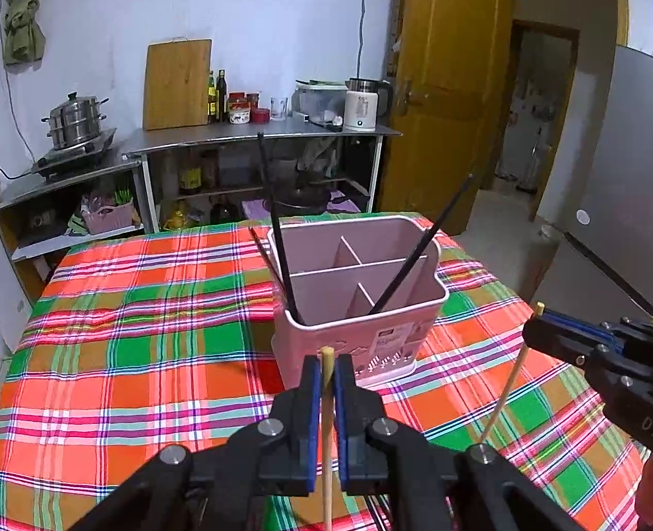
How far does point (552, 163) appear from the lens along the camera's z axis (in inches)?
91.53

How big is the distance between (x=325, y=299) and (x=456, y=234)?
211.6 centimetres

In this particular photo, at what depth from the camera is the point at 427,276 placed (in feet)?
0.974

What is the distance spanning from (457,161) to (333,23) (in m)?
1.082

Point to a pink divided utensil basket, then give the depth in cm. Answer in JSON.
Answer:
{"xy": [383, 340], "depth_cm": 27.0}

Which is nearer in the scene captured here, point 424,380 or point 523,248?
point 424,380

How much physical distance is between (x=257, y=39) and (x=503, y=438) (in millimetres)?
1717

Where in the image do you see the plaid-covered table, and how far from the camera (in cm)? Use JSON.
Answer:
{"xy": [133, 340], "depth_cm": 31.3}

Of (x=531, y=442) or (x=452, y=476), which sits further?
(x=531, y=442)

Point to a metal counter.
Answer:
(252, 133)

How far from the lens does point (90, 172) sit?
866 mm

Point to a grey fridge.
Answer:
(649,175)

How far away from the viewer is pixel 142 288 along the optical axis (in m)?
0.397

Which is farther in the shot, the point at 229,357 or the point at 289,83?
the point at 289,83

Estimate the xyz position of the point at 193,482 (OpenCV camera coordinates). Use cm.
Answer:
(-3.0, 4.9, 5.5)

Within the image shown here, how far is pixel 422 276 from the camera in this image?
0.990 feet

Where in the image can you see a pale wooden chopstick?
[326,443]

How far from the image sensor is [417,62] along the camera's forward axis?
1.280 metres

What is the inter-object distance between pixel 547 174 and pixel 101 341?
333.3cm

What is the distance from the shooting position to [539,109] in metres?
2.927

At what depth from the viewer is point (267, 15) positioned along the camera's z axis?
1.185m

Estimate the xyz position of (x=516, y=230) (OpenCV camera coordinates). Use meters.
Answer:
(1.648, -0.321, 2.394)
